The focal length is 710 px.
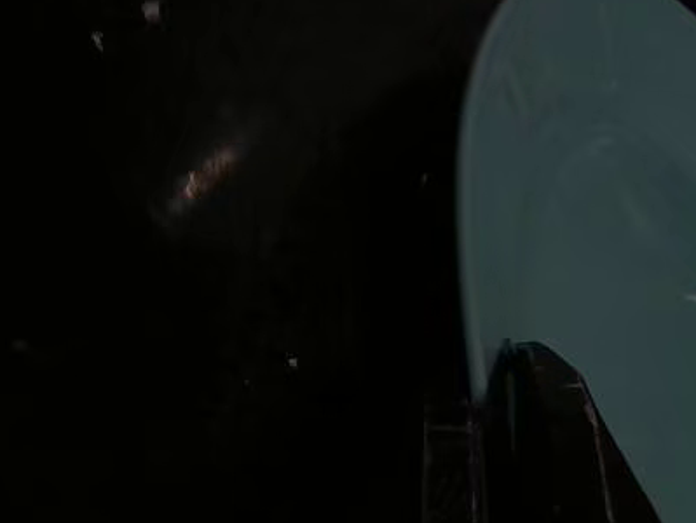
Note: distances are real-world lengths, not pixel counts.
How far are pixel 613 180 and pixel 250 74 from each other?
0.086 meters

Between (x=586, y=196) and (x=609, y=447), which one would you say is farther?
(x=586, y=196)

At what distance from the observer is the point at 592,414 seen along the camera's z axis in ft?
0.255

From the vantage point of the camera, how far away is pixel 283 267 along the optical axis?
0.415ft

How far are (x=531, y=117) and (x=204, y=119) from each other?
6.1 cm

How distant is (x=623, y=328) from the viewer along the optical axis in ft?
0.499

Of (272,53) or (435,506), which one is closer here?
(435,506)

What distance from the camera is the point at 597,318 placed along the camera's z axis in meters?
0.147

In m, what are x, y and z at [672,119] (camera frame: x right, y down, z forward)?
(0.083, -0.037, 0.177)

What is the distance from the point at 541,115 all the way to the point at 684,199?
0.202ft

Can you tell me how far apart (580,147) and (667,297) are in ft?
0.143

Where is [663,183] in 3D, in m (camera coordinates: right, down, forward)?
(0.080, -0.020, 0.175)

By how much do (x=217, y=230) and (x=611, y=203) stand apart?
92 mm

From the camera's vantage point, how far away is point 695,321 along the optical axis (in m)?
0.170

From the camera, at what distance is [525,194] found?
0.133 metres

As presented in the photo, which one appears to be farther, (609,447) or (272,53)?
(272,53)

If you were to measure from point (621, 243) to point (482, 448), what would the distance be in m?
0.100

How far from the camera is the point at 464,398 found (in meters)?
0.085

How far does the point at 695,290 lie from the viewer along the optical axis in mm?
173

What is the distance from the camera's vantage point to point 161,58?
0.422 feet

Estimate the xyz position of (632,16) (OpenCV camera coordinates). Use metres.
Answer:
(0.064, -0.056, 0.158)
